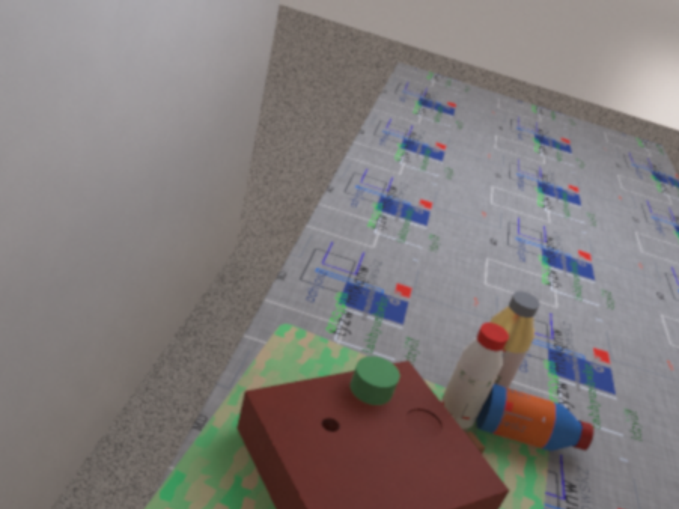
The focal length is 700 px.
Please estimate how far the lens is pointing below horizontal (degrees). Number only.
31

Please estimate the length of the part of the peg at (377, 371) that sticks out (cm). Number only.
2.5

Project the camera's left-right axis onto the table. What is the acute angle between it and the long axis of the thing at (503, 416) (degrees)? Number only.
10

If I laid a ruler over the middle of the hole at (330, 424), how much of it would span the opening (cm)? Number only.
1.7

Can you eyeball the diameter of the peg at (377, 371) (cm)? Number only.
4.4

